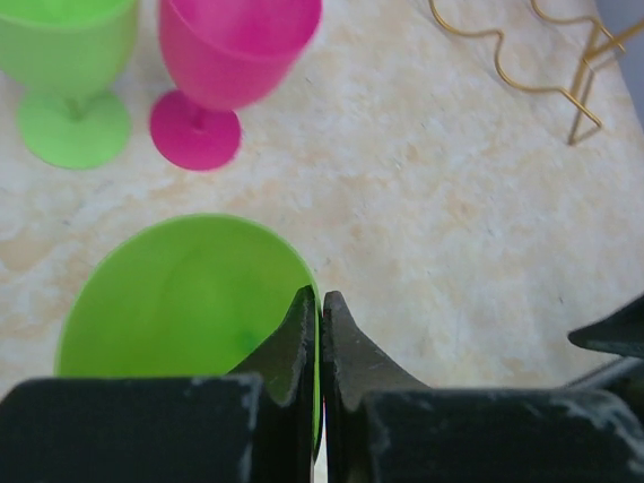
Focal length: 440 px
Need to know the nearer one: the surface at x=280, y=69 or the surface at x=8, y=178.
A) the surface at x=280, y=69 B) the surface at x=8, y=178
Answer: A)
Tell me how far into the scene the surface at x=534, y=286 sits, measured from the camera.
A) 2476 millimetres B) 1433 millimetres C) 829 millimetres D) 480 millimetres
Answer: D)
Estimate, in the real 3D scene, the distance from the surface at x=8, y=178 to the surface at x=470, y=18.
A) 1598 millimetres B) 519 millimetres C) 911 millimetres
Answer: B)
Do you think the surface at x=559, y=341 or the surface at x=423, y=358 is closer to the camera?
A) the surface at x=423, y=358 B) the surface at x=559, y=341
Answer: A)
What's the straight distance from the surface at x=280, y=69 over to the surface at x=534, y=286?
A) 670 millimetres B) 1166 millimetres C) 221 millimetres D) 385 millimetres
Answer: D)
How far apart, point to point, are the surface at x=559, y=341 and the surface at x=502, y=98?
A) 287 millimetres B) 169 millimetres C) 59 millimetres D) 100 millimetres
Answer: A)
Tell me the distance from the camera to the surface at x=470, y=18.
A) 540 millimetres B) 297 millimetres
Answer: A)
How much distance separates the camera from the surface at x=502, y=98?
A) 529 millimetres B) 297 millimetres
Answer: A)
